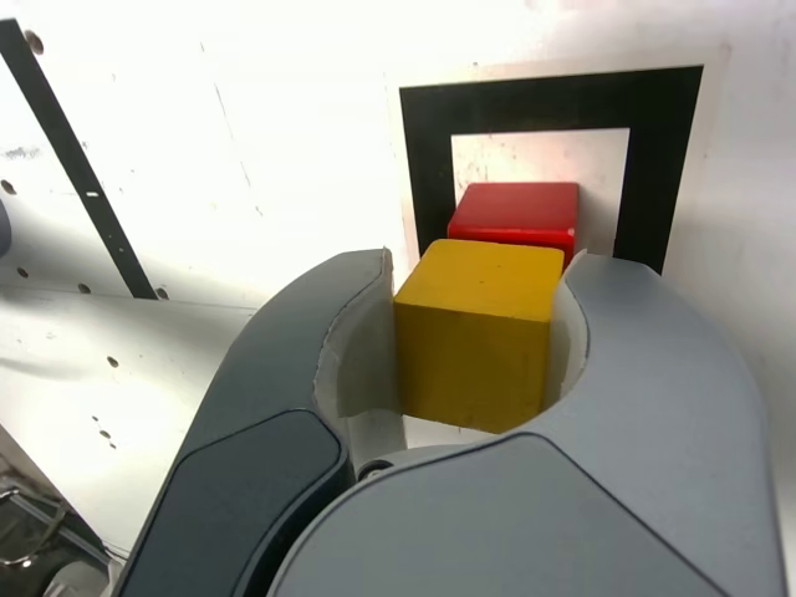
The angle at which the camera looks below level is 50 degrees.
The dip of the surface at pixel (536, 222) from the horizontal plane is 90 degrees.
